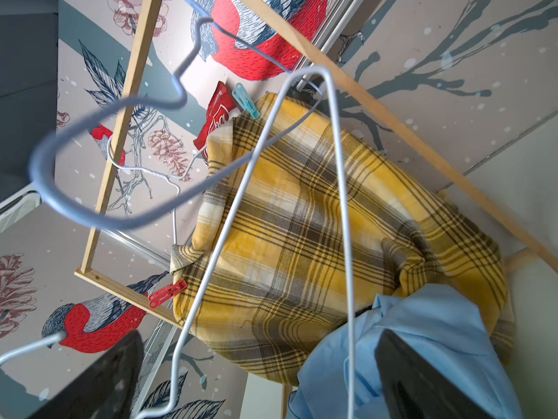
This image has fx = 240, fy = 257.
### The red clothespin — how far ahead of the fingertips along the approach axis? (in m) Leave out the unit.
0.197

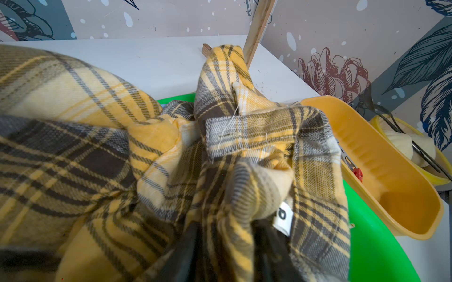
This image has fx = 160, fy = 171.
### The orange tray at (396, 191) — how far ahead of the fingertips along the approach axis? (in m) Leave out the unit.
0.161

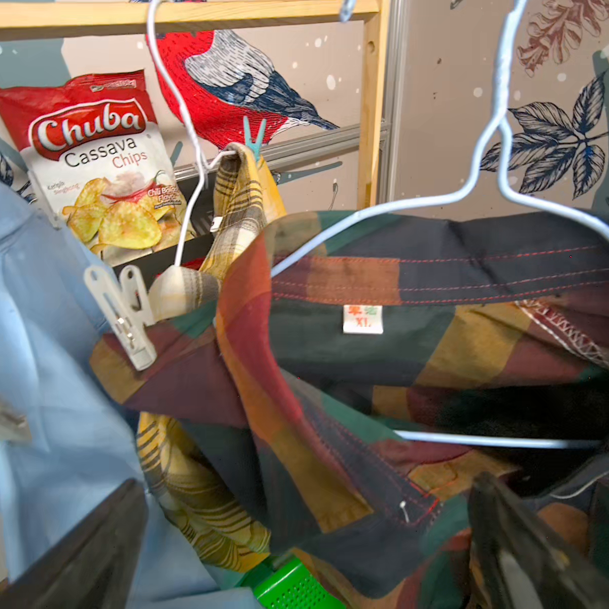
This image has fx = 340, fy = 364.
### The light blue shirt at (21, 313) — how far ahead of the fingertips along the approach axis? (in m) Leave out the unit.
0.091

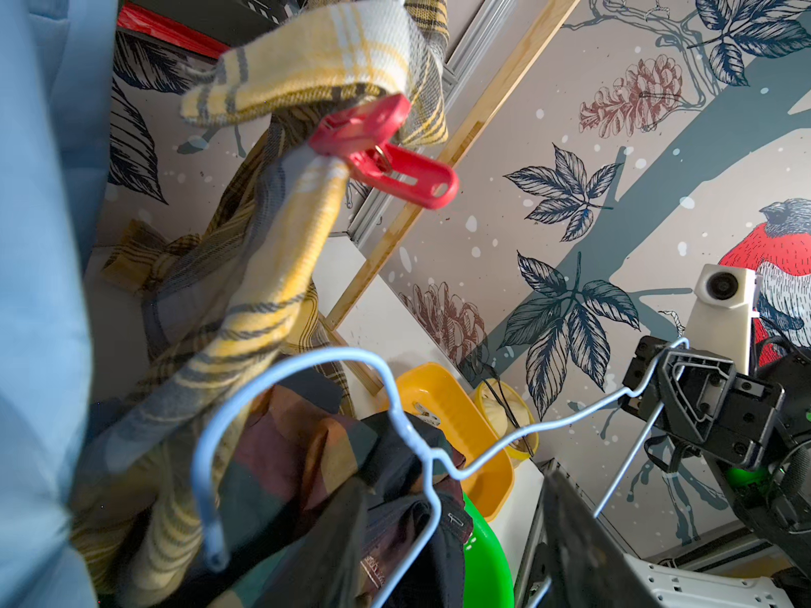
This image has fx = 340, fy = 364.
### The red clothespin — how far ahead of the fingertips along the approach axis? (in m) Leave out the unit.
0.041

